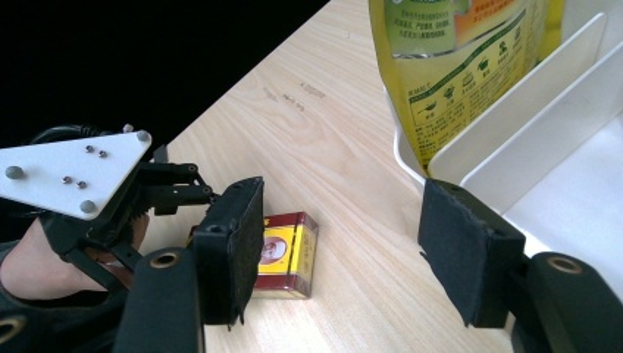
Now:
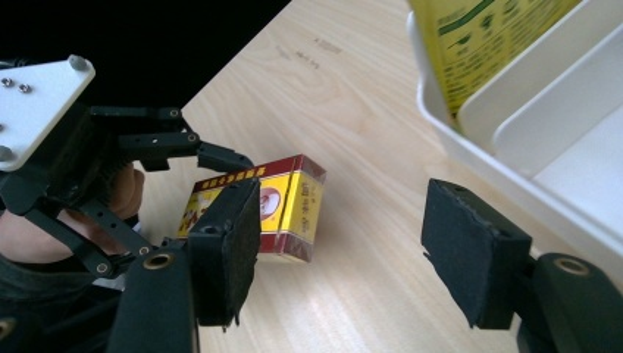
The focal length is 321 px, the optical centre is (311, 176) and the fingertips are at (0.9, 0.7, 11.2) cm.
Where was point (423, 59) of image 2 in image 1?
[397, 121]
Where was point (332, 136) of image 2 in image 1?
[316, 175]
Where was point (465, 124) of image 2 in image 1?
[435, 174]
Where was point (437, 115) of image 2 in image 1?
[410, 165]
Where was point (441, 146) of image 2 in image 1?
[415, 189]
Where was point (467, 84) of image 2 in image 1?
[435, 141]
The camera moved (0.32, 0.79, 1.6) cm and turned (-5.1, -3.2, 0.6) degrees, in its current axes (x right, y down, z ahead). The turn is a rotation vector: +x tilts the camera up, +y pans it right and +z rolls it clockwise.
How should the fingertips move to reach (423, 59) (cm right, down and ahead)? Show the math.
Same point in image 1: (397, 121)
Lens distortion: small
With the camera's turn undone = (397, 121) rotated by (5.1, 3.2, -0.6) degrees = (418, 89)
Parallax in y = 89 - 59 = 30 px
Pixels from centre = 89 - 176 = -87 px
Depth = (focal length * move down - pixels from centre * move ahead) / parallax = (321 * 0.79 - (-87) * 1.6) / 30 = (253.59 - (-139.2)) / 30 = 392.79 / 30 = 13.1 cm
Right of the camera = (x - centre x) * depth / focal length = (423 - 311) * 13.1 / 321 = 4.6 cm
Down from the camera = (y - centre y) * depth / focal length = (59 - 176) * 13.1 / 321 = -4.8 cm
Offset = (right, down, depth) - fingertips = (4.6, -4.8, 13.1) - (0.9, 0.7, 11.2) = (3.7, -5.5, 1.9) cm
Between the fingers? no
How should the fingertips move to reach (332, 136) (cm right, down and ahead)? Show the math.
Same point in image 1: (316, 175)
Lens distortion: small, but the parallax is too slight for a reliable depth
Estimated depth ~ 27.3 cm
Right of the camera = (x - centre x) * depth / focal length = (332 - 311) * 27.3 / 321 = 1.8 cm
Down from the camera = (y - centre y) * depth / focal length = (136 - 176) * 27.3 / 321 = -3.4 cm
Offset = (right, down, depth) - fingertips = (1.8, -3.4, 27.3) - (0.9, 0.7, 11.2) = (0.9, -4.1, 16.1) cm
Between the fingers? no
